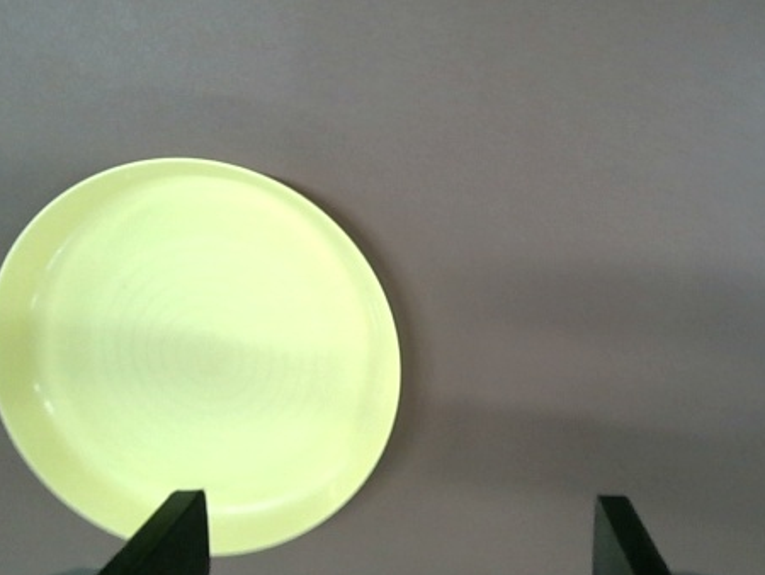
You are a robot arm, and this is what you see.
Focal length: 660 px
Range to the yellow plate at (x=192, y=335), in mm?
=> ~306 millimetres
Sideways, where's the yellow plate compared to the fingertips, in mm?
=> 109 millimetres to the left
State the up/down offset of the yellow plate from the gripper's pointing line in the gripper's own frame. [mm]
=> 13 millimetres up
